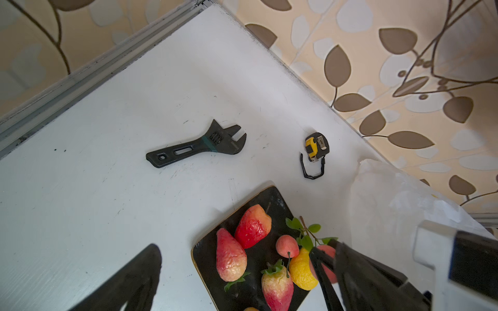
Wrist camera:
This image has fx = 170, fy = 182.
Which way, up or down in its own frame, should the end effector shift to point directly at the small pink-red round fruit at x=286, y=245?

down

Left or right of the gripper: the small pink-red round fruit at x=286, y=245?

right

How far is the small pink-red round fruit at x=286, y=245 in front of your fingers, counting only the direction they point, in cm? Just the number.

16

